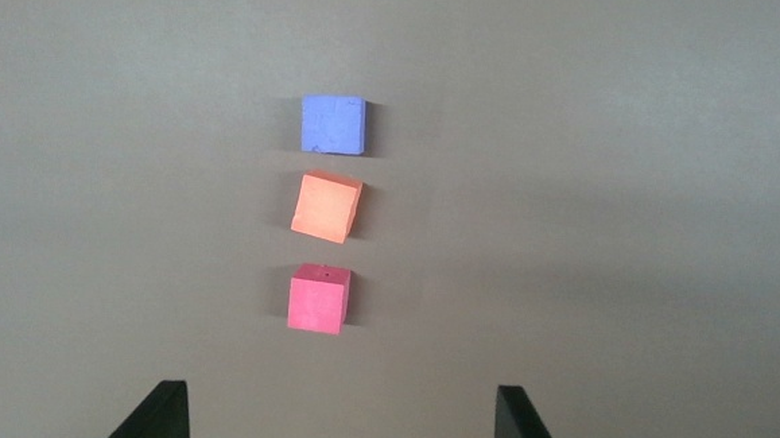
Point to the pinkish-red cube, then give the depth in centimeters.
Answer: [319, 299], 58.0 cm
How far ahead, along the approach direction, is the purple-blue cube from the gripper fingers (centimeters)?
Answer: 39.4
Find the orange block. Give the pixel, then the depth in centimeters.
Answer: [328, 208], 56.4 cm
